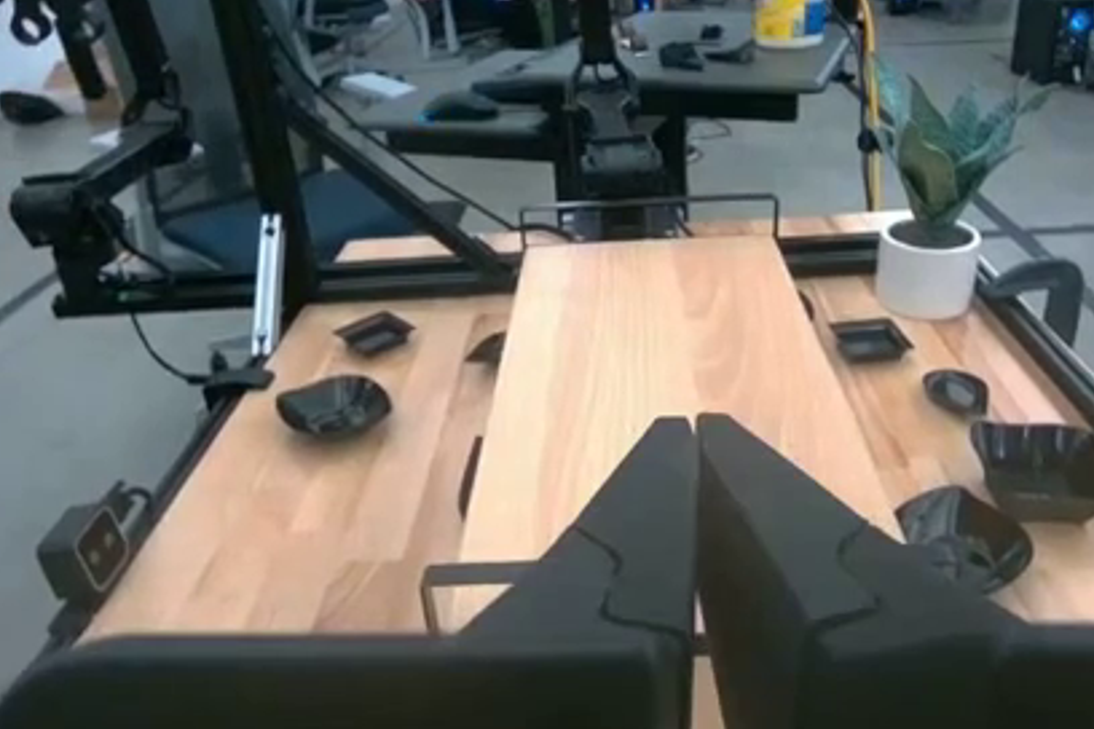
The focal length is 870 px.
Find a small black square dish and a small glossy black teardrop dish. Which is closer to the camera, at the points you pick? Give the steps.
Small black square dish: at (1055, 483), depth ≈ 58.4 cm
Small glossy black teardrop dish: at (339, 406), depth ≈ 72.3 cm
Depths: 58.4 < 72.3
Answer: small black square dish
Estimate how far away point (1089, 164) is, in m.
3.729
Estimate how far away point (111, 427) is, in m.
2.248
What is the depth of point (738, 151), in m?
3.753
